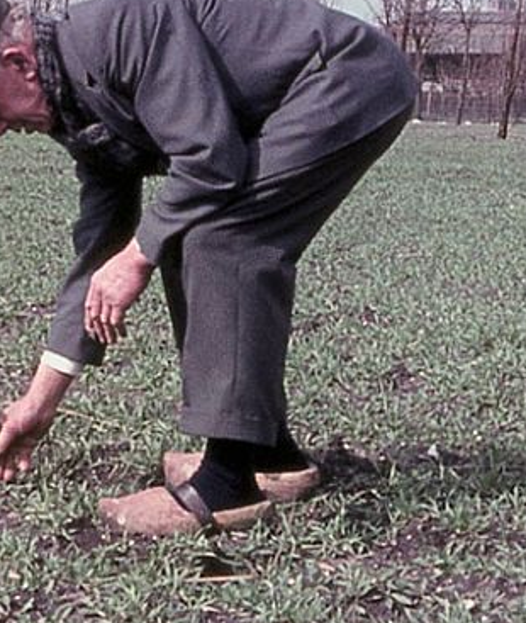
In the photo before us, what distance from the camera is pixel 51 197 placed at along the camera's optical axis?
12.8 metres

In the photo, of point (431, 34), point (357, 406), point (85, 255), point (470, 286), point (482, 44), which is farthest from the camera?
point (482, 44)

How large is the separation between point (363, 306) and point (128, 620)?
4539 millimetres

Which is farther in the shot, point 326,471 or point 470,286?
point 470,286

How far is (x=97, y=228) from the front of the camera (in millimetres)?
3992

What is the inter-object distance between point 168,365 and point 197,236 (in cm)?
234

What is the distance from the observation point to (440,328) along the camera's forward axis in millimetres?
6892

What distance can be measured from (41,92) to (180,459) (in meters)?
1.13

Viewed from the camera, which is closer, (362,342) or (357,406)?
(357,406)

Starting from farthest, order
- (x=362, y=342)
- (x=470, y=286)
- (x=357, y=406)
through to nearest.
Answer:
(x=470, y=286)
(x=362, y=342)
(x=357, y=406)

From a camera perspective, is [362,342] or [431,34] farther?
[431,34]

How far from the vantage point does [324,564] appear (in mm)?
3540

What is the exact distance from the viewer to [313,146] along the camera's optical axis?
11.3ft

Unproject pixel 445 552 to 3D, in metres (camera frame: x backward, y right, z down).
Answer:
(-3.63, 0.41, 0.54)

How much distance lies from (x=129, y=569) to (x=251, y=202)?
2.73ft

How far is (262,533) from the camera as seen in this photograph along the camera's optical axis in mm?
3678

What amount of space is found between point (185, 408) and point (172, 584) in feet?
1.37

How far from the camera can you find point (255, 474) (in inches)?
153

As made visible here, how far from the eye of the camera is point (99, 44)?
11.0 feet

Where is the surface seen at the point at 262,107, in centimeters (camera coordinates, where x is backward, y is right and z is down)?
(-352, 0, -46)

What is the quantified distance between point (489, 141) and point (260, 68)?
28.2m

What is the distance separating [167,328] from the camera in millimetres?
6625

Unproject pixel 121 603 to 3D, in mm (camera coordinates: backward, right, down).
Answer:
(-3179, -285, 580)
